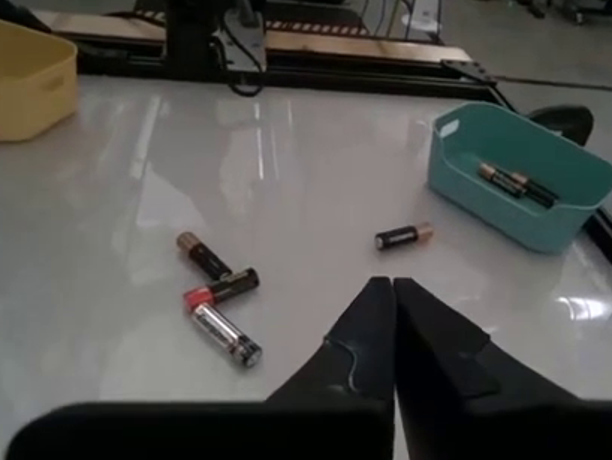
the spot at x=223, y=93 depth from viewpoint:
21.6 inches
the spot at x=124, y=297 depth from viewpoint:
12.7 inches
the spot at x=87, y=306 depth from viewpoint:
12.4 inches
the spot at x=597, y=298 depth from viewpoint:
14.3 inches
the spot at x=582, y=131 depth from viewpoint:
20.9 inches
